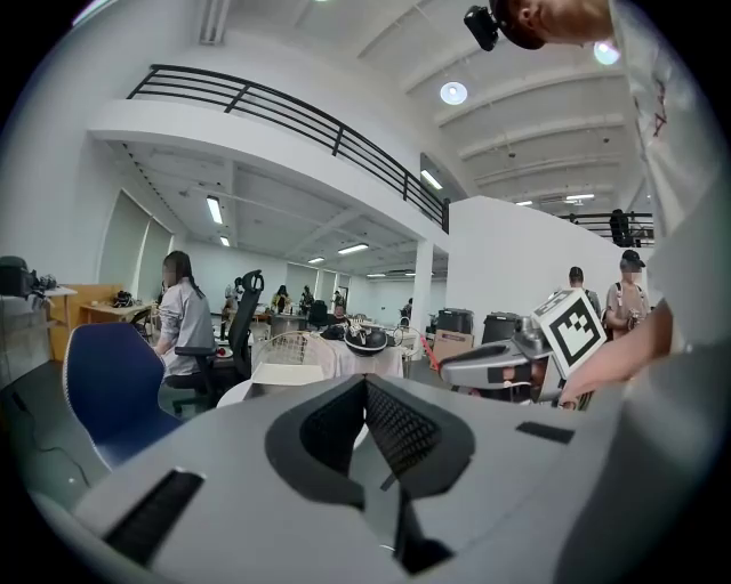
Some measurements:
Not the pixel distance, the real one: how far is the surface at [249, 260] from the surface at [475, 293] in m? Use a full sentence.
The estimated distance from the surface at [475, 293] to the surface at [249, 260] is 6.29 meters.

I'd like the distance from the camera to the surface at [240, 210]. Use m. Use a full sentence.
From the lens, the surface at [240, 210] is about 3.03 meters away.

How far are the surface at [248, 291] and the surface at [240, 210] from each other in m? Use a full sentence.
The distance separating the surface at [248, 291] and the surface at [240, 210] is roughly 3.16 meters.

Given 2 meters, is the surface at [475, 293] nearer the camera than that? (yes/no)
No.

Depth check: is the surface at [441, 155] in front of the surface at [504, 300] from the camera's point of view? (yes/no)
No.

Please identify which of the surface at [249, 260] and the surface at [248, 291] is nearest the camera. Use a full sentence.
Of the surface at [249, 260] and the surface at [248, 291], nearest the camera position is the surface at [248, 291].

